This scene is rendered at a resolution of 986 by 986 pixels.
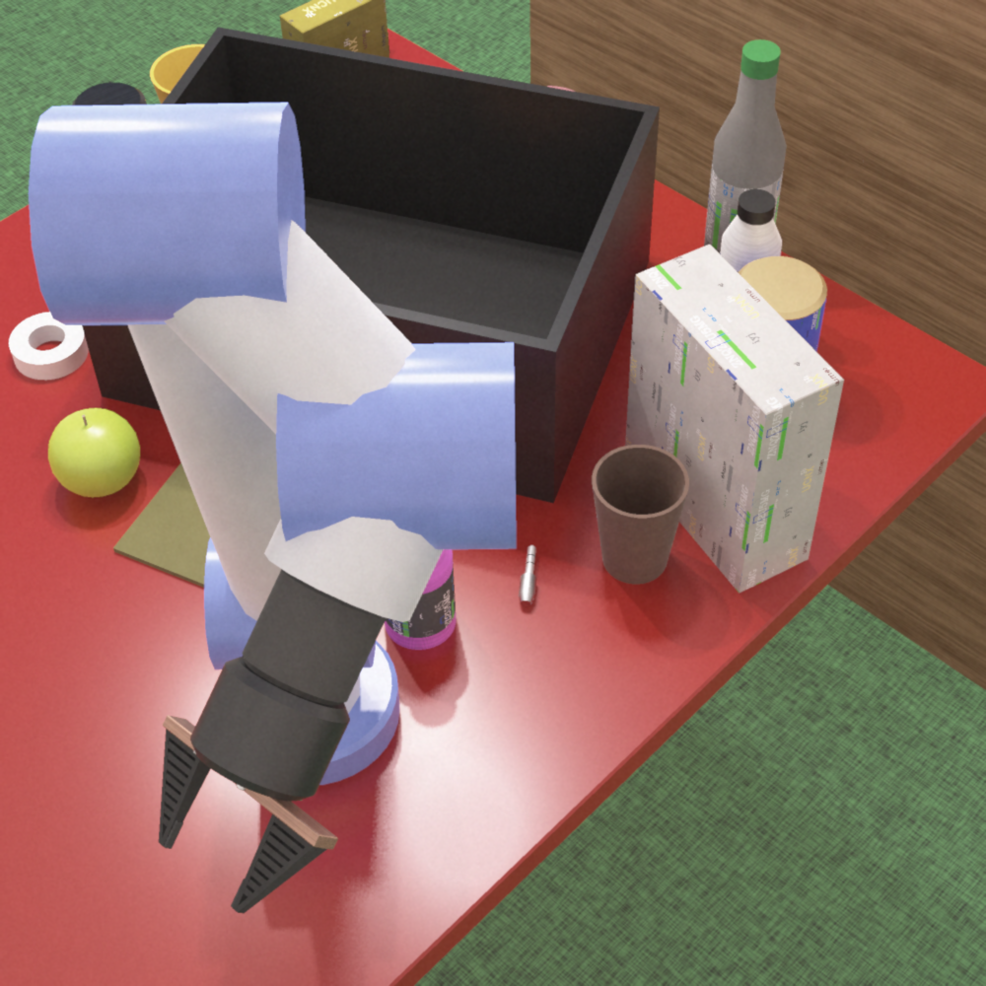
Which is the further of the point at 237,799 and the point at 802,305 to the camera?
the point at 802,305

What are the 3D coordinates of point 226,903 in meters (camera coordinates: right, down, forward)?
(-0.178, 0.274, 1.134)

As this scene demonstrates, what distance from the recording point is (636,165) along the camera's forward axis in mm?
1367

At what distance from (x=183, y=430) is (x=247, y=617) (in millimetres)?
249

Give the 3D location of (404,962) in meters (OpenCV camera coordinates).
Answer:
(-0.057, 0.305, 1.105)

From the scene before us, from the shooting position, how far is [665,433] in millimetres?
1298

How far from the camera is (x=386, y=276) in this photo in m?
1.527

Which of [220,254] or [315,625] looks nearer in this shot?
[220,254]

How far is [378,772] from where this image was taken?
47.15 inches

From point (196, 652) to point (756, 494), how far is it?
0.429 meters

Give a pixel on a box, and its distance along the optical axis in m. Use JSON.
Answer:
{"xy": [732, 412], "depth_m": 1.185}

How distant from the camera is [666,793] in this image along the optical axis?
2.087 meters

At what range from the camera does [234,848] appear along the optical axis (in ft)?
3.808

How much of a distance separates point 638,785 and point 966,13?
0.988 meters

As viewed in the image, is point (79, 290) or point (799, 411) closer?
point (79, 290)

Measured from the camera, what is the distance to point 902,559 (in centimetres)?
214.3

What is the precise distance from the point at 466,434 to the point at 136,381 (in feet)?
2.438

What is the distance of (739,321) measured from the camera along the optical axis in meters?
1.199
